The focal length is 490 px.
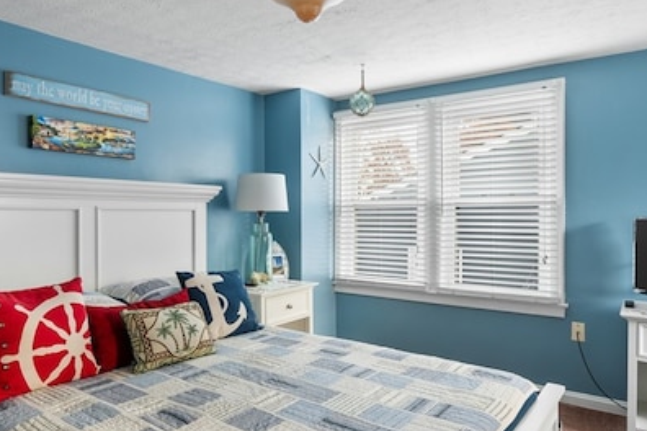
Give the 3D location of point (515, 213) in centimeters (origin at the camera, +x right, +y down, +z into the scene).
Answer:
(132, -2, 346)

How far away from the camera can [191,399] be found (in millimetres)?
1800

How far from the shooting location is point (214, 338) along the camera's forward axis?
2.56m

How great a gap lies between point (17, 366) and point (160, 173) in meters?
1.68

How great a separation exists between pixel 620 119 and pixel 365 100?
1608 mm

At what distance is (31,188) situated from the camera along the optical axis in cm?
245

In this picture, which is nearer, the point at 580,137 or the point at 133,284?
the point at 133,284

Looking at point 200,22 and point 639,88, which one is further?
point 639,88

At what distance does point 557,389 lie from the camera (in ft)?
6.94

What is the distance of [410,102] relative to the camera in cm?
384

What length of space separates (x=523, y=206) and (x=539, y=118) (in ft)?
1.96

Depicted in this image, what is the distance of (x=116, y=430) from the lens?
1.53 meters

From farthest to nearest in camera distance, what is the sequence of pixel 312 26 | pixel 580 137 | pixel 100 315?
pixel 580 137
pixel 312 26
pixel 100 315

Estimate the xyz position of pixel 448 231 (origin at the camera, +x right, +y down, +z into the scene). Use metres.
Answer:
(0.92, 0.11, 3.71)

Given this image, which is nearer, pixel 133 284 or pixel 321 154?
pixel 133 284

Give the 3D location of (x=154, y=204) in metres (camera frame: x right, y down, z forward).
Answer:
(-1.07, -0.07, 3.08)

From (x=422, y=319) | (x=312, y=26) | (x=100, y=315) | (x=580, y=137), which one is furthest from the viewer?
(x=422, y=319)

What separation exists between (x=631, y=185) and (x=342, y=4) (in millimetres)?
2097

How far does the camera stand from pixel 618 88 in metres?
3.12

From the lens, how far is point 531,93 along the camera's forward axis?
3.37m

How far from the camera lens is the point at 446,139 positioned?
12.2 ft

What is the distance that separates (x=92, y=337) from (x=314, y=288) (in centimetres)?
208

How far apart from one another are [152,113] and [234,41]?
0.80m
